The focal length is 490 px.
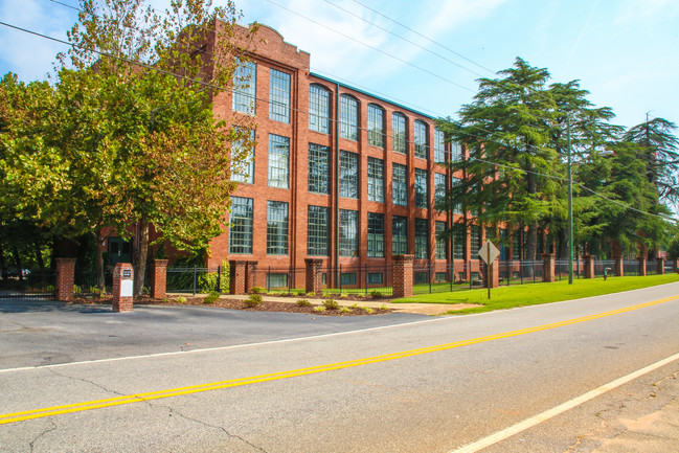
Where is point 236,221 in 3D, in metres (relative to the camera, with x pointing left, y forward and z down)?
(6.33, 29.95, -0.32)

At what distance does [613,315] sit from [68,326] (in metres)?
15.9

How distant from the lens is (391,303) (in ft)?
66.8

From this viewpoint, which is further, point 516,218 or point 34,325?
point 516,218

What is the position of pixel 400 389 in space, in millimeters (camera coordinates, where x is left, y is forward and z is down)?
(-786, 6289, 2115)

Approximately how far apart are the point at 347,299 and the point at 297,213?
35.9 feet

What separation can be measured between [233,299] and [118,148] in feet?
26.3

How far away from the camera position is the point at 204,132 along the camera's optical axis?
1966 cm

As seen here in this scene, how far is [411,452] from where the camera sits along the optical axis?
417 centimetres

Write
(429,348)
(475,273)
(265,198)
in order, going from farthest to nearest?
1. (475,273)
2. (265,198)
3. (429,348)

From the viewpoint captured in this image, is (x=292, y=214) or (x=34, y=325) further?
(x=292, y=214)

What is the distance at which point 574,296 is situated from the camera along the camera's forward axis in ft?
77.3

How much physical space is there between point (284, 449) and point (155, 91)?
18.5 meters

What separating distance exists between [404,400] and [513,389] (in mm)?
1519

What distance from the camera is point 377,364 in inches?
316

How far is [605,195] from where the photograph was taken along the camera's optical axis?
42219mm

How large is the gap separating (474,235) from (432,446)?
44.2 m

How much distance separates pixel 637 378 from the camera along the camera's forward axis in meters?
6.84

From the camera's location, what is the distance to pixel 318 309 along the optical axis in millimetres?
17922

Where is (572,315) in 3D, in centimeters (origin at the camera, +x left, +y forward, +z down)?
(-732, 1523, 279)

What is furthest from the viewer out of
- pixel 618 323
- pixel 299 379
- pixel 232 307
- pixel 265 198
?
pixel 265 198

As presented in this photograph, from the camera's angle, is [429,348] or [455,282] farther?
[455,282]

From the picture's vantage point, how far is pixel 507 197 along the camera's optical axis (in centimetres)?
3700
